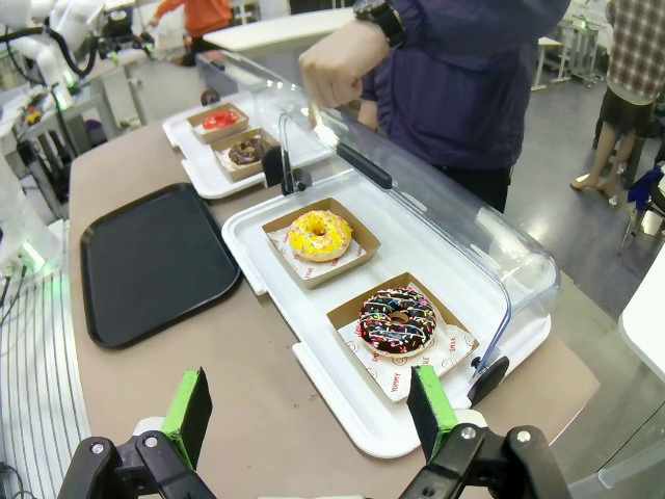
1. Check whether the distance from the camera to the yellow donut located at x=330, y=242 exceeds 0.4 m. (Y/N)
Y
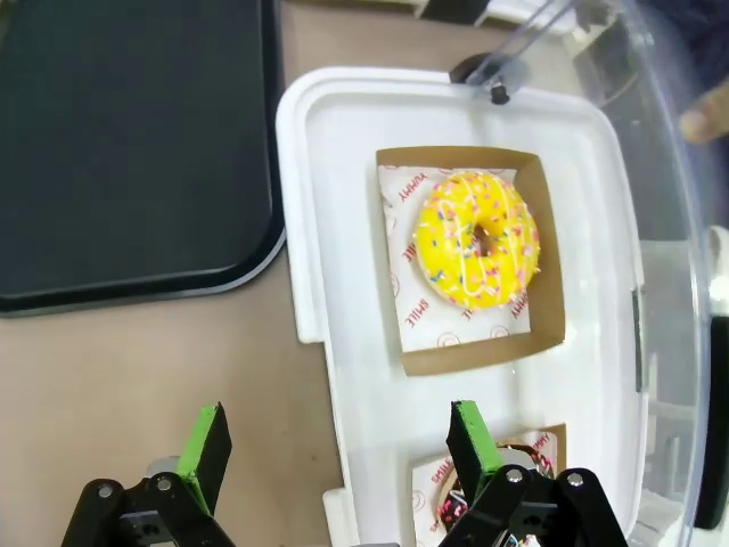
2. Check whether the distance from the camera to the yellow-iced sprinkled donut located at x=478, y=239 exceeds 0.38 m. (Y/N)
N
